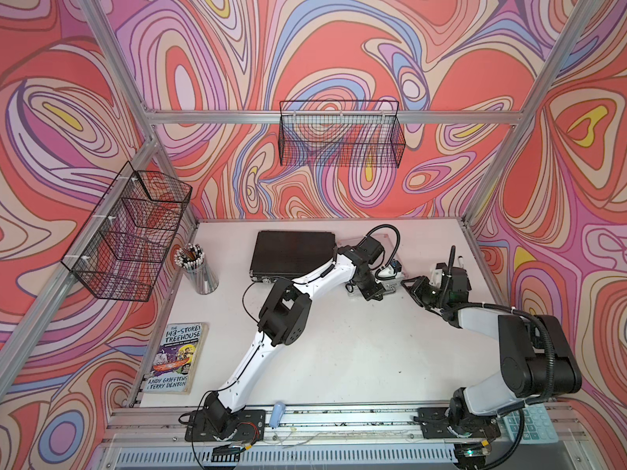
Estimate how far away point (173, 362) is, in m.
0.83
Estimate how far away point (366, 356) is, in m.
0.87
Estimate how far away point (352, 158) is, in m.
1.05
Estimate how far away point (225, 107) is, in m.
0.90
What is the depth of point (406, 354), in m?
0.87
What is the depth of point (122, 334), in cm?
81.8
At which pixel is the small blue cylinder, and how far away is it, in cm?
(278, 409), 74.1 cm
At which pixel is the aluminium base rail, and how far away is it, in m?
(435, 431), 0.735 m
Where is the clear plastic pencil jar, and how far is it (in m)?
(190, 256), 0.911 m
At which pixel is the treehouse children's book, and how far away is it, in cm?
(180, 354), 83.9 cm
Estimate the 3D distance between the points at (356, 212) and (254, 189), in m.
0.43
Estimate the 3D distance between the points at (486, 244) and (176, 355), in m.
1.18
